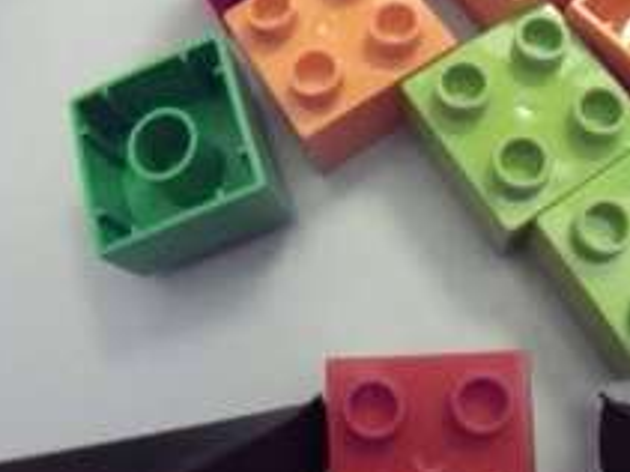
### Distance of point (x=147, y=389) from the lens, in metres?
The depth is 0.128 m.

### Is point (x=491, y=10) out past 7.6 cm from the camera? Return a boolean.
true

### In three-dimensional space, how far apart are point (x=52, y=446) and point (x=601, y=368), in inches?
roughly 4.3 in

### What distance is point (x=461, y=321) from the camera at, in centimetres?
That's 11.9 cm.

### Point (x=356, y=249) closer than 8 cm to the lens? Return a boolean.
false

